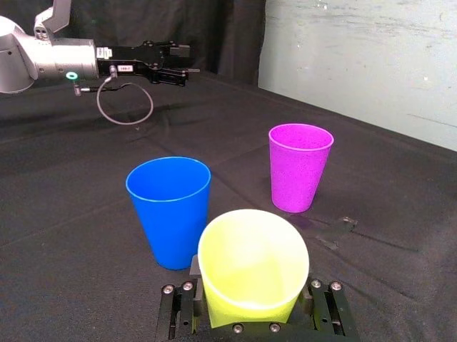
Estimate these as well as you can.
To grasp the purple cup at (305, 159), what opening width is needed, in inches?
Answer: 2.1
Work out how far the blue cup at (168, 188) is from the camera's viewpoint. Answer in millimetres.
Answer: 252
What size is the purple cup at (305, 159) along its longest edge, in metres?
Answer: 0.095
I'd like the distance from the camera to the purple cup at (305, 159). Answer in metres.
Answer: 0.256
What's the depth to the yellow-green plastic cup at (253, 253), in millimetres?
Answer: 178
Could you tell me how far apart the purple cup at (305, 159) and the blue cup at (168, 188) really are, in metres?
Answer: 0.126
